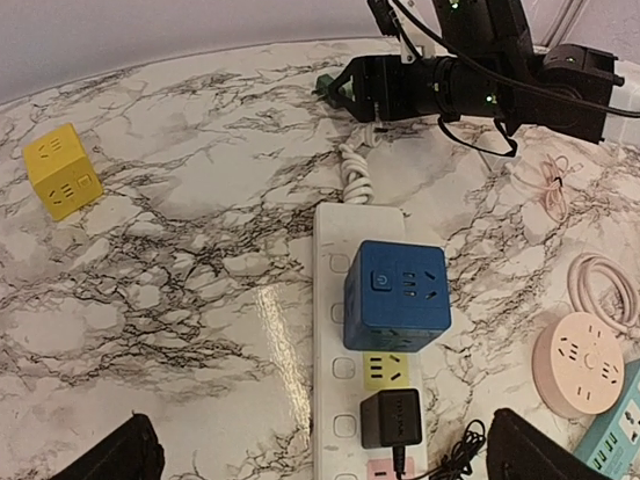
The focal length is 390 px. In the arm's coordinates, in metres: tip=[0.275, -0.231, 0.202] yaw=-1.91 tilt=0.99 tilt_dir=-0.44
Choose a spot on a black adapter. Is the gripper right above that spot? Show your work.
Black adapter: pixel (390, 413)
Going straight down, the gripper lands at: (286, 448)
Error right in the picture ≈ 0.057 m
Error up in the picture ≈ 0.019 m
Picture right, in the arm's axes = (cos(yaw), sin(yaw)) = (cos(-1.91), sin(-1.91)) = (-0.333, -0.943)
Picture up, in the arm's axes = (-sin(yaw), cos(yaw)) = (0.943, -0.333)
Move = error right × picture right + error up × picture up = 0.057 × (-0.333, -0.943) + 0.019 × (0.943, -0.333) = (-0.001, -0.060) m
New position = tip + move = (0.275, -0.231) + (-0.001, -0.060) = (0.274, -0.291) m
Length of the move = √((-0.001)² + (-0.060)²) = 0.060 m
Lined up (within 0.02 m)? 0.060 ≥ 0.02, so no
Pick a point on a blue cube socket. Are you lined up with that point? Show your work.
Blue cube socket: pixel (398, 306)
Going straight down, the gripper lands at: (286, 448)
Error right in the picture ≈ 0.062 m
Error up in the picture ≈ 0.081 m
Picture right, in the arm's axes = (cos(yaw), sin(yaw)) = (cos(-1.91), sin(-1.91)) = (-0.333, -0.943)
Picture up, in the arm's axes = (-sin(yaw), cos(yaw)) = (0.943, -0.333)
Move = error right × picture right + error up × picture up = 0.062 × (-0.333, -0.943) + 0.081 × (0.943, -0.333) = (0.056, -0.085) m
New position = tip + move = (0.275, -0.231) + (0.056, -0.085) = (0.331, -0.316) m
Length of the move = √(0.056² + (-0.085)²) = 0.102 m
Lined up (within 0.02 m)? 0.102 ≥ 0.02, so no
